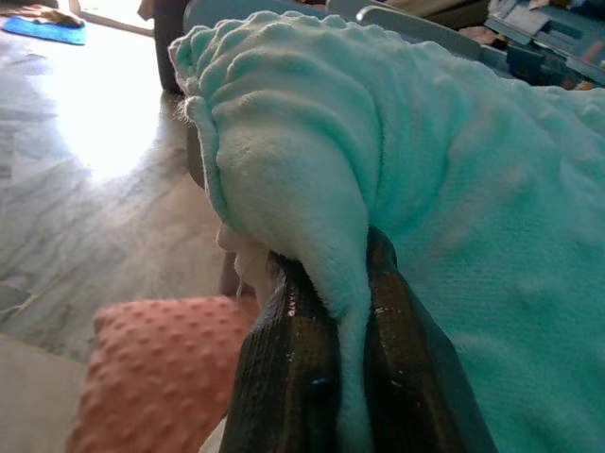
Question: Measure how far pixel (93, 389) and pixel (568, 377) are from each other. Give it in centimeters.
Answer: 32.3cm

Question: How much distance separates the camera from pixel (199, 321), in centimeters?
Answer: 35.6cm

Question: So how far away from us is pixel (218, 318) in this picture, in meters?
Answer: 0.361m

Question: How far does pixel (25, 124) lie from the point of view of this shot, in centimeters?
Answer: 118.3cm

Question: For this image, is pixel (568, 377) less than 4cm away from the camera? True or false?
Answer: false

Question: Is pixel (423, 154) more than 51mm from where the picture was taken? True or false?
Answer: true

